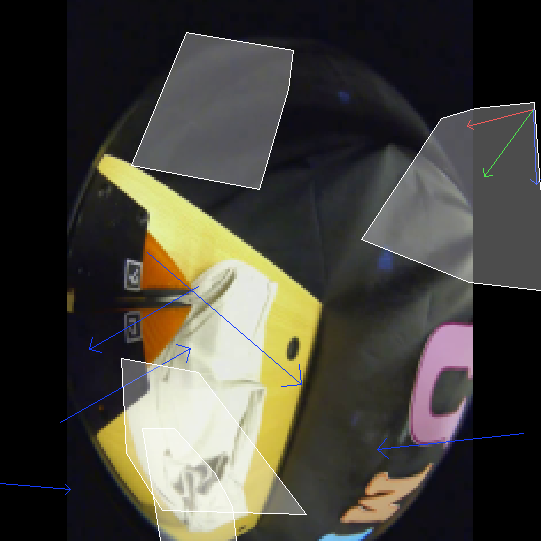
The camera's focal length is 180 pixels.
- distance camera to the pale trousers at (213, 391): 0.189 meters
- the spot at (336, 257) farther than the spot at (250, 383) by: 0.240 meters
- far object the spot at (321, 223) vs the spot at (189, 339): the spot at (321, 223)
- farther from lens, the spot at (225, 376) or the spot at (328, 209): the spot at (328, 209)
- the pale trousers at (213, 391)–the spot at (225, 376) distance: 0.031 meters
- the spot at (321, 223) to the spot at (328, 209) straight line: 0.048 meters
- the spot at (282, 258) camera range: 0.583 meters
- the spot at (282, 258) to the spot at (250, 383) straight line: 0.417 meters
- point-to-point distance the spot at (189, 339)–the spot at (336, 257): 0.448 meters
